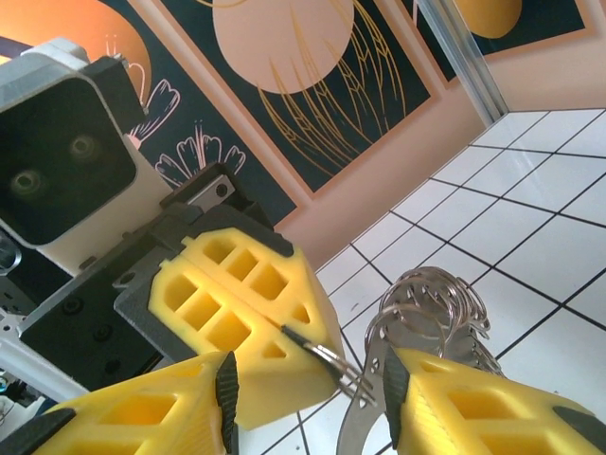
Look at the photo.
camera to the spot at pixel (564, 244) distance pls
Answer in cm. around 40.4 centimeters
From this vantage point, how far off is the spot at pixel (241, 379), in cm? around 10.0 centimeters
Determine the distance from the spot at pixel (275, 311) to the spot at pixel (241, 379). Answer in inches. around 0.8 inches
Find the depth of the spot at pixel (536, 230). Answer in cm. around 44.6 centimeters
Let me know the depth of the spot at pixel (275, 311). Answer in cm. around 10.9 centimeters
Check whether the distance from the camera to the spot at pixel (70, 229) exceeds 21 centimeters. no
